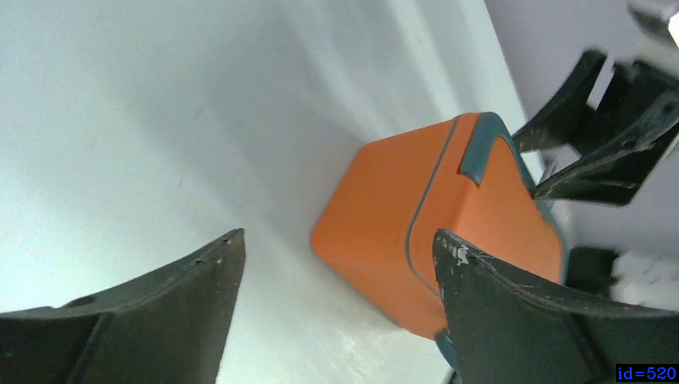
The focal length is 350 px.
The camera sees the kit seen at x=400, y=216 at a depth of 26.3 cm.
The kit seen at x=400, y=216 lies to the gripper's right.
